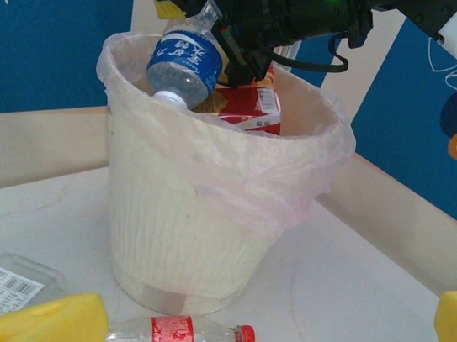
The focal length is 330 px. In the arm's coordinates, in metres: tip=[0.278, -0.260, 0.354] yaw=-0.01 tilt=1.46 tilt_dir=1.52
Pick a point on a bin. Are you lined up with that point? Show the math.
Bin: at (206, 192)
Going straight down, the gripper lands: below the image
Offset right in the image ≈ -0.027 m
Offset up in the image ≈ 0.181 m
Image right, in the arm's axes = (cos(yaw), sin(yaw)) = (cos(-0.01), sin(-0.01)) = (1.000, -0.010)
Image up, in the arm's axes = (-sin(yaw), cos(yaw)) = (0.010, 1.000)
Move = offset right × image right + offset up × image up = -0.027 × (1.000, -0.010) + 0.181 × (0.010, 1.000) = (-0.025, 0.181) m
Target = tip + move = (0.278, -0.260) + (-0.025, 0.181) = (0.253, -0.079) m
Distance to move = √((-0.025)² + 0.181²) = 0.183 m
Lined up (within 0.02 m)? 0.183 ≥ 0.02, so no
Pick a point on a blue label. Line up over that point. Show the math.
Blue label: at (185, 48)
Going straight down, the gripper lands: below the image
Offset right in the image ≈ -0.078 m
Offset up in the image ≈ 0.253 m
Image right, in the arm's axes = (cos(yaw), sin(yaw)) = (cos(-0.01), sin(-0.01)) = (1.000, -0.010)
Image up, in the arm's axes = (-sin(yaw), cos(yaw)) = (0.010, 1.000)
Move = offset right × image right + offset up × image up = -0.078 × (1.000, -0.010) + 0.253 × (0.010, 1.000) = (-0.075, 0.254) m
Target = tip + move = (0.278, -0.260) + (-0.075, 0.254) = (0.203, -0.006) m
Distance to move = √((-0.075)² + 0.254²) = 0.265 m
Lined up already (within 0.02 m)? 0.265 ≥ 0.02, so no
